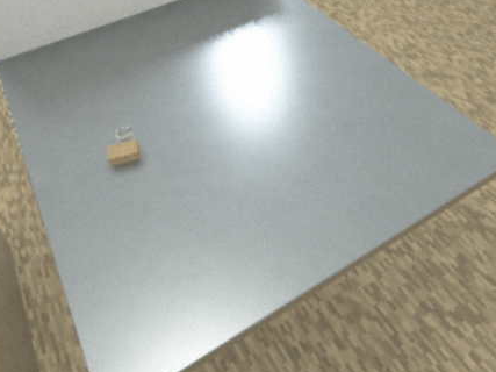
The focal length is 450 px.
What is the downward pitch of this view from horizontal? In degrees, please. 51 deg
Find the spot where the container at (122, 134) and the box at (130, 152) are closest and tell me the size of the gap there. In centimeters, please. 1.1 centimeters
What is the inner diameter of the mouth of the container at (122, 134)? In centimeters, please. 3.1 centimeters
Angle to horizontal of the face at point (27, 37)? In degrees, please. 90 deg
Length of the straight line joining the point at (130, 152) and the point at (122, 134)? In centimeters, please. 8.3 centimeters
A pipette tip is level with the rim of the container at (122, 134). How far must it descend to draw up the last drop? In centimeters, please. 1.9 centimeters
